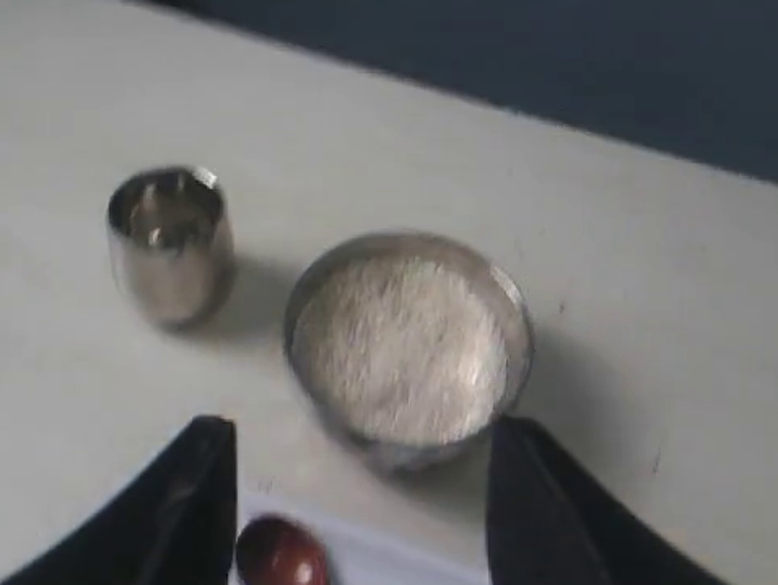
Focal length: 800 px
Question: In photo terms, if a rope tied to the small steel cup at x=170, y=241 is pulled leftwards, does the small steel cup at x=170, y=241 move away from the centre or toward the centre?
[a] away from the centre
[b] toward the centre
Answer: a

Question: Would lifting the small steel cup at x=170, y=241 straight up in the picture leave it on the right side of the image?
[a] yes
[b] no
Answer: b

